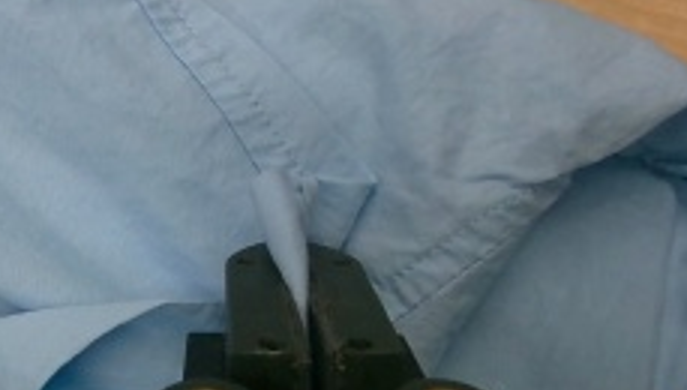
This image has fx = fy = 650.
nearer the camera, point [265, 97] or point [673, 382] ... point [673, 382]
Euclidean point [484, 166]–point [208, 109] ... 5.0 centimetres
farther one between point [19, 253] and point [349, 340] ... point [19, 253]
